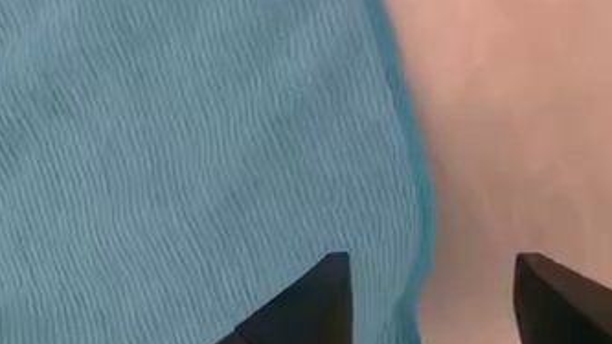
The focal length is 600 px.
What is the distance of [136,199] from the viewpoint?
0.17 m

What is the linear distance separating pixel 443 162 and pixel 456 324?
4.1cm

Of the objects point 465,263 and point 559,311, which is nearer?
point 559,311

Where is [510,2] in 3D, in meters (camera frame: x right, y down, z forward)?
(0.051, -0.042, 0.144)

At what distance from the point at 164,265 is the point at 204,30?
0.06 meters

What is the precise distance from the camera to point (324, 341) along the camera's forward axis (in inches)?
3.03

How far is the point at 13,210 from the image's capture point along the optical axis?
0.572 ft

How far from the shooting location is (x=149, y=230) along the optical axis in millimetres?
165

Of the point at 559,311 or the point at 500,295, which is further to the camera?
the point at 500,295

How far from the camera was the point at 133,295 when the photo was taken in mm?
166

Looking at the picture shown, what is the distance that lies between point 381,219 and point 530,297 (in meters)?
0.06

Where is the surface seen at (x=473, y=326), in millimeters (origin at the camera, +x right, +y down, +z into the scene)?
(42, 39, 145)

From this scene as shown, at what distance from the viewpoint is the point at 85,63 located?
170mm

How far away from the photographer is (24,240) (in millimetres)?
173

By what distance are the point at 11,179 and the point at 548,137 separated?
0.473 ft

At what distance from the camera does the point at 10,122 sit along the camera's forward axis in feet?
0.57

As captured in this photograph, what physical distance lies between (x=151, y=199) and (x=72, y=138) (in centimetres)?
2.8

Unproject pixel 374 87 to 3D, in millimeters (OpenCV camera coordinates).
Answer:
(18, -21, 152)

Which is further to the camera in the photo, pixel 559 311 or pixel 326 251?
pixel 326 251

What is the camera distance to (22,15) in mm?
174

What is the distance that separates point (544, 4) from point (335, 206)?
7.3 centimetres
